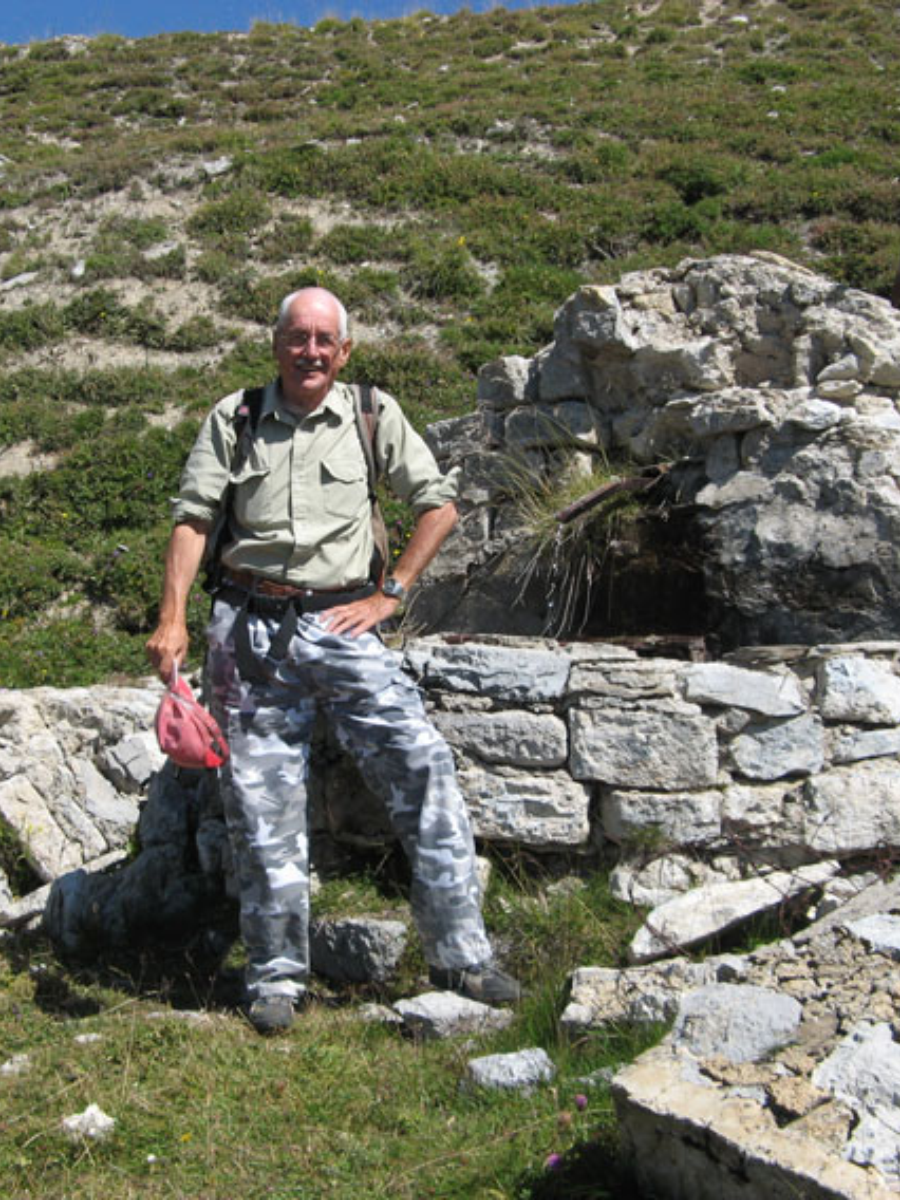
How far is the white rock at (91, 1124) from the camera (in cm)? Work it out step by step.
Endpoints: (61, 1122), (116, 1122)
Real span ≈ 15.2 cm
Apparent span = 116 − 61 = 55 px
Focal length ≈ 1180 px
Depth = focal length × real span / apparent span = 1180 × 15.2 / 55 = 326.1 cm
